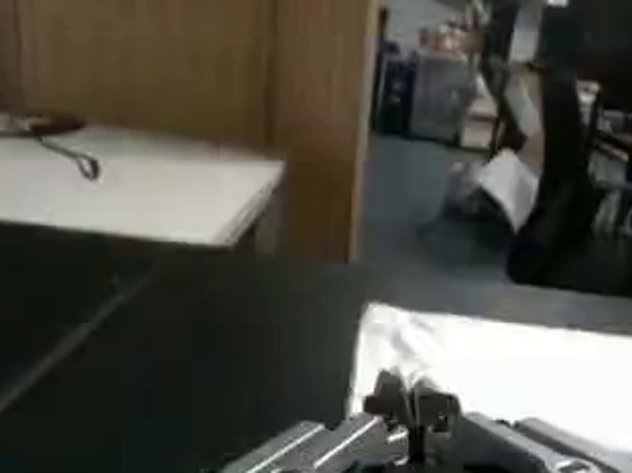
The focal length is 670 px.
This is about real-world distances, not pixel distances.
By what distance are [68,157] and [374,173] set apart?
3826mm

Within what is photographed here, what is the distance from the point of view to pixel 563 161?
170.2 cm

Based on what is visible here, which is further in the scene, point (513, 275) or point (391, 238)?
point (391, 238)

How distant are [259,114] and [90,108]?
0.345 meters

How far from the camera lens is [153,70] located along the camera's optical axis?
142.2 cm

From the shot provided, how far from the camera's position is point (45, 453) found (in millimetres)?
366

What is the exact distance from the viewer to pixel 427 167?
510.9cm

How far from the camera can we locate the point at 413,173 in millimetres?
4910

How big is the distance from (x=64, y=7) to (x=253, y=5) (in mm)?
371

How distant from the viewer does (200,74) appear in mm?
1429

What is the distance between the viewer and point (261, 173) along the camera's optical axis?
1056 mm

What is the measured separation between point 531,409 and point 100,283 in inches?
14.38

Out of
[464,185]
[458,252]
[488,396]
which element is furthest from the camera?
[464,185]

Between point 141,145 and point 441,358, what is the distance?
85.1cm

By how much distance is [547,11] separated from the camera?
2.837 metres

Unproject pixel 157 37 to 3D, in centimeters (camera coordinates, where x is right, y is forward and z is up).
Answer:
(-31.8, 140.2, 40.6)

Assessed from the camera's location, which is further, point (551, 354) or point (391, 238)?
point (391, 238)

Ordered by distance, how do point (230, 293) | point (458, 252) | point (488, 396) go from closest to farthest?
point (488, 396)
point (230, 293)
point (458, 252)

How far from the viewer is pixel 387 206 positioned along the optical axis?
4.037 m

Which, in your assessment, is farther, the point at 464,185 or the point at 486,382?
the point at 464,185

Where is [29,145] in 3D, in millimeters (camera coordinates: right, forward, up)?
(-445, 1096, 143)

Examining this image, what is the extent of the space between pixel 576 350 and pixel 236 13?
3.639 ft

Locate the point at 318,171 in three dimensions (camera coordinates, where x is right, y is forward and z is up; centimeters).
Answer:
(0.7, 120.1, 11.6)
